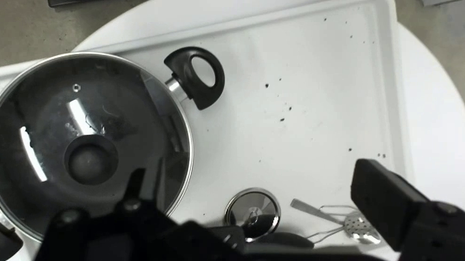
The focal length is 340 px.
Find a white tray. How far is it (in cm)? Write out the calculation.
Pixel: (316, 49)
Opposite edges: (242, 18), (286, 229)
Apparent span = sqrt((286 - 242)^2 + (229 - 18)^2) = 216 px
True span ≈ 36.5 cm
Depth = focal length * true span / apparent span = 340 * 36.5 / 216 = 57.5 cm
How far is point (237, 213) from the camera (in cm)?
58.1
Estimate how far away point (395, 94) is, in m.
0.57
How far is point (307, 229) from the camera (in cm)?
60.8
